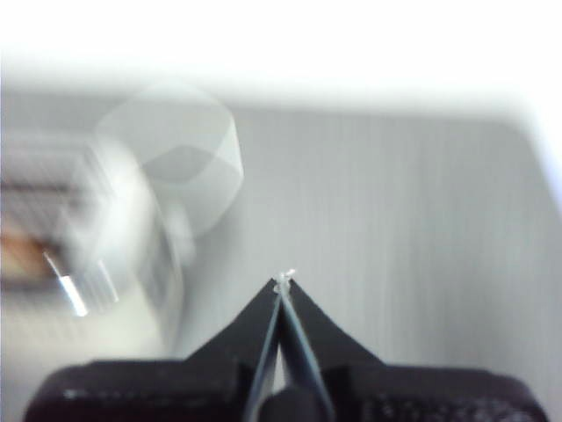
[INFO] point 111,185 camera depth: 0.378 meters
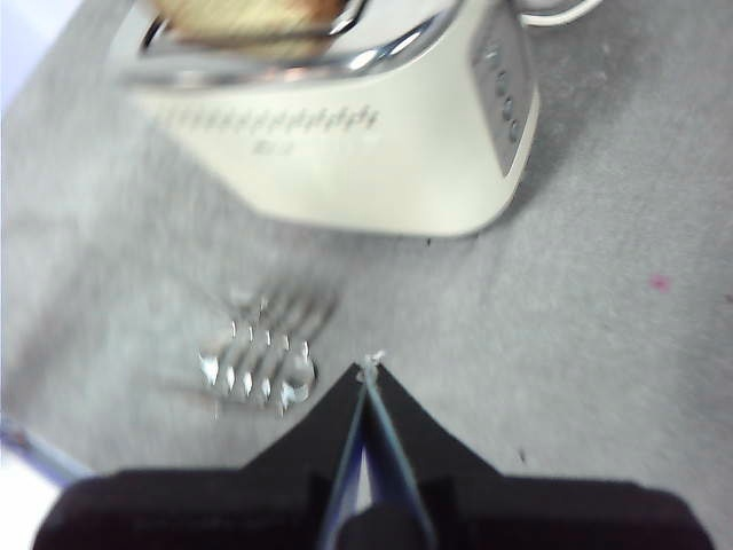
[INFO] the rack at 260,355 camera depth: 0.413 meters
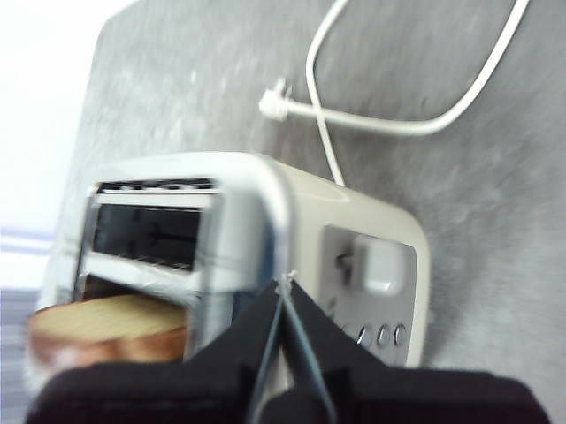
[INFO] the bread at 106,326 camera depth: 0.225 meters
